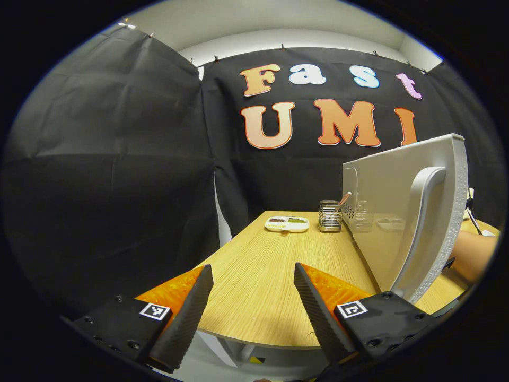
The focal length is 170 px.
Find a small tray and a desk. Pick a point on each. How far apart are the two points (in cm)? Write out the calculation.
Small tray: at (287, 224), depth ≈ 61.5 cm
Desk: at (255, 265), depth ≈ 33.9 cm
Offset across the image ≈ 13.7 cm
Depth offset = 61.5 - 33.9 = 27.6 cm
Distance = sqrt(offset across the image^2 + depth offset^2) = sqrt(13.7^2 + 27.6^2) = 30.8 cm
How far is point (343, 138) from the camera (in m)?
0.767
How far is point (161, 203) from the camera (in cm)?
64.6
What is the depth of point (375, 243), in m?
0.246
